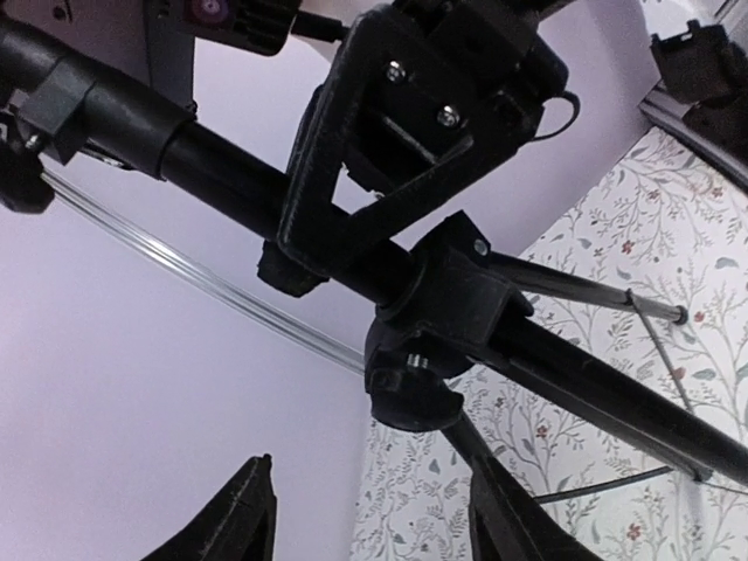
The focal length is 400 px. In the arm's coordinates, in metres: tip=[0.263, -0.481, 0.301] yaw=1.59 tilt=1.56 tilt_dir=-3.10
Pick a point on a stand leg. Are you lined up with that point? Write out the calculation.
Stand leg: at (531, 277)
Going straight down, the gripper lands at: (709, 547)
Offset right in the image ≈ 0.050 m (measured in the arm's xy plane; from this camera angle, the point appears left of the landing spot)
Offset up in the image ≈ 0.082 m
Image right, in the arm's axes = (cos(yaw), sin(yaw)) = (cos(1.59), sin(1.59)) = (-0.019, 1.000)
Image up, in the arm's axes = (-sin(yaw), cos(yaw)) = (-1.000, -0.019)
Move = offset right × image right + offset up × image up = 0.050 × (-0.019, 1.000) + 0.082 × (-1.000, -0.019) = (-0.083, 0.048) m
Goal = tip + move = (0.263, -0.481) + (-0.083, 0.048) = (0.180, -0.433) m
Length of the move = √((-0.083)² + 0.048²) = 0.096 m
Lined up (within 0.02 m)? 0.096 ≥ 0.02, so no
